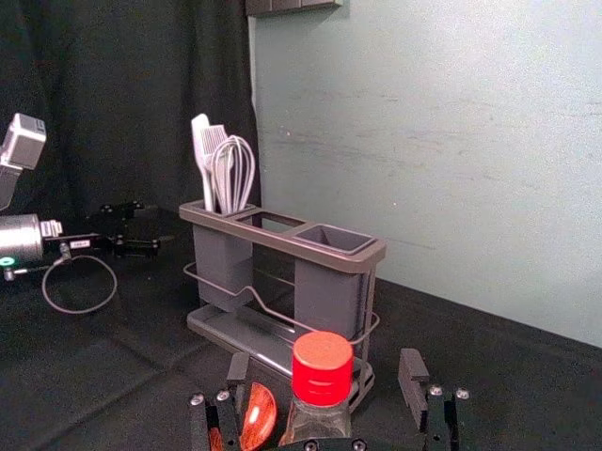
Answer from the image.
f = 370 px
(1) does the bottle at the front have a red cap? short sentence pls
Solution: Yes, the bottle has a red cap.
(2) The bottle seen at column 322, row 371 — depth in cm? No need to be exact.
Solution: 16 cm
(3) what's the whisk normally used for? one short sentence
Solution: It's used for beating or mixing ingredients like eggs or cream.
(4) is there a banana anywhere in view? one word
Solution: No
